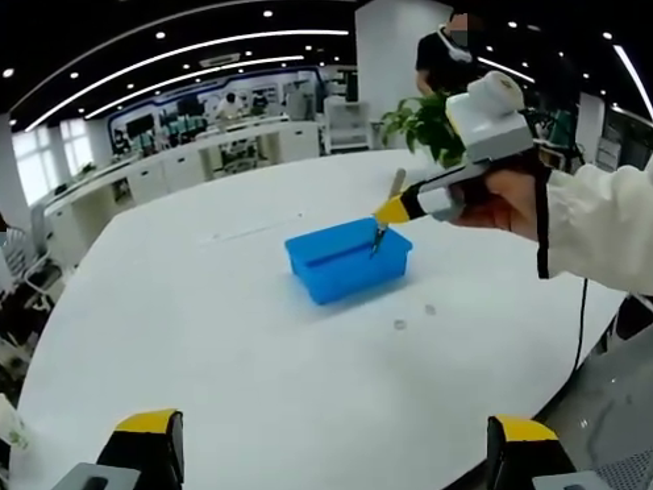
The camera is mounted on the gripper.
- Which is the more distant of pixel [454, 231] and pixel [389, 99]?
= pixel [389, 99]
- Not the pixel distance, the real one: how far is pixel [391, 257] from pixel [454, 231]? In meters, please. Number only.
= 0.228
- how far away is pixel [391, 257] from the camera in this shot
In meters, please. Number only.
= 0.401
